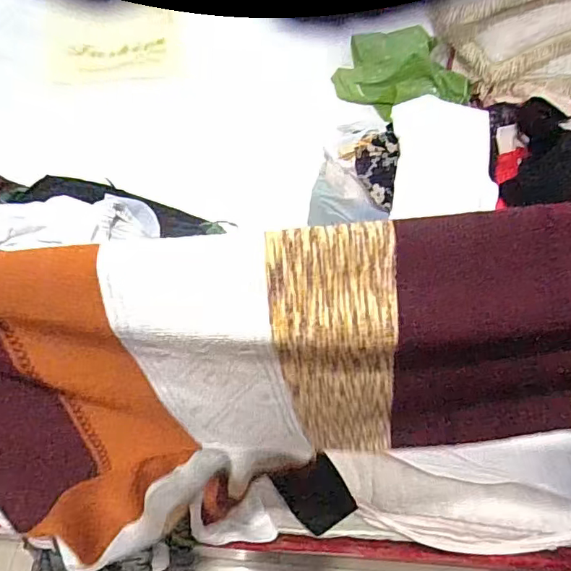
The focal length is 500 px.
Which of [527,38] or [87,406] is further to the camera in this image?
[527,38]

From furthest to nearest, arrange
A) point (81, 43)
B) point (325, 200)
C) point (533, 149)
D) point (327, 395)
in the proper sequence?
1. point (81, 43)
2. point (533, 149)
3. point (325, 200)
4. point (327, 395)

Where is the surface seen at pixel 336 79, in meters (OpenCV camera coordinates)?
(0.135, -0.545, 1.319)

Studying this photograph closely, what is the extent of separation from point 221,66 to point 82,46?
14.34 inches

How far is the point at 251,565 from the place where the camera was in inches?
46.52

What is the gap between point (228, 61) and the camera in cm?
134.4

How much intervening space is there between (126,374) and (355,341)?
0.454 feet

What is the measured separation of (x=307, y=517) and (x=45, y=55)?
1258 mm

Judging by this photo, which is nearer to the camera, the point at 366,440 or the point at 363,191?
the point at 366,440

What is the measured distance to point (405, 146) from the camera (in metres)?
0.825

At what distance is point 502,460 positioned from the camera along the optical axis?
82.3 cm

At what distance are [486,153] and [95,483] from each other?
0.803 metres

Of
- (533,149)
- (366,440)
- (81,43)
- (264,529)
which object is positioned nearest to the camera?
(366,440)

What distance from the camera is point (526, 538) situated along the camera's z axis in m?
0.835

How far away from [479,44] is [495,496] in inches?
40.95

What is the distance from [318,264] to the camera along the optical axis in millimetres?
219

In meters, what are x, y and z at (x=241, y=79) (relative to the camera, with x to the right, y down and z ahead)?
(-0.120, -0.556, 1.347)

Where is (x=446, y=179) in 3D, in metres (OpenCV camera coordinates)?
(0.266, -0.175, 0.826)

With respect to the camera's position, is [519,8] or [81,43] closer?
[519,8]

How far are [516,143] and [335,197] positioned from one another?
489 millimetres

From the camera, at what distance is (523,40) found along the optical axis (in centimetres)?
119.7

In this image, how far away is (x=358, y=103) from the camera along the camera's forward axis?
1.332 meters

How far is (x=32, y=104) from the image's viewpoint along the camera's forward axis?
123.6cm
